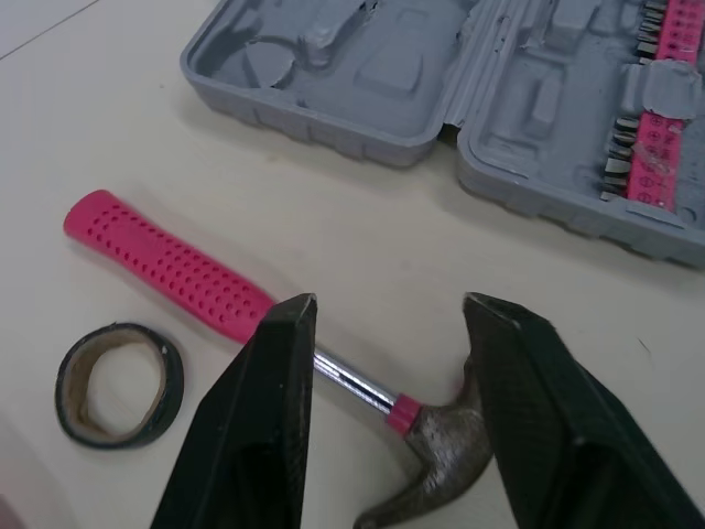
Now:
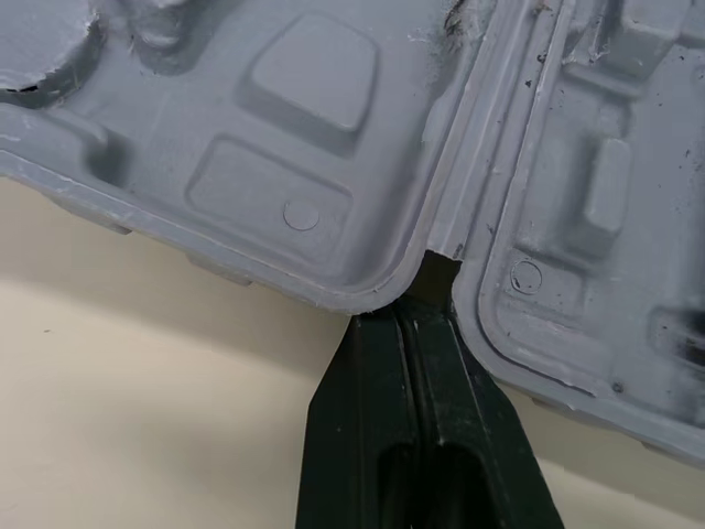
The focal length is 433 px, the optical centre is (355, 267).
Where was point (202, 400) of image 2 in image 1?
[426, 194]
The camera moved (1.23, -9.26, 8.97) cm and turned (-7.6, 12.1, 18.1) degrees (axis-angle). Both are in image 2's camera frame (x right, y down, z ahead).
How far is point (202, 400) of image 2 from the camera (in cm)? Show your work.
In image 1: (426, 194)
Lens distortion: small
Corrected for the turn = (426, 194) rotated by (7.6, -12.1, -18.1) degrees = (300, 130)
Shift in y = 130 - 400 = -270 px
Pixels from centre = 130 - 267 = -137 px
Depth = (focal length × move down - pixels from centre × move ahead) / shift = (433 × (-9.26) - (-137) × 8.97) / (-270) = (-4009.58 - (-1228.89)) / (-270) = -2780.69 / (-270) = 10.3 cm
